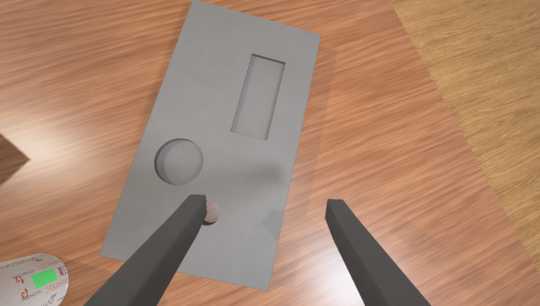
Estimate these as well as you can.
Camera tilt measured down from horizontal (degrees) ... 77 degrees
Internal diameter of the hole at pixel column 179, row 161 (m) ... 0.033 m
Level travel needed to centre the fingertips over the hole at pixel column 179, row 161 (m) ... 0.065 m
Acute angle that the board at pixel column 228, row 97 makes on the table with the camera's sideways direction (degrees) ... 77 degrees
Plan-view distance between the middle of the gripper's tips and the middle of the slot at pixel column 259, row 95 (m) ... 0.082 m
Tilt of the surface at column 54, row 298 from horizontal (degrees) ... 88 degrees
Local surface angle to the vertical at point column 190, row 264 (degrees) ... 90 degrees
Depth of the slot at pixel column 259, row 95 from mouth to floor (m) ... 0.003 m
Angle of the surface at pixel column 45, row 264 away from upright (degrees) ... 2 degrees
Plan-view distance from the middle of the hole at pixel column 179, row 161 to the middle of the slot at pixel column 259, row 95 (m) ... 0.077 m
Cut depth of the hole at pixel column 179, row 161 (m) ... 0.005 m
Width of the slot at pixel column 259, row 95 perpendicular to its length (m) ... 0.028 m
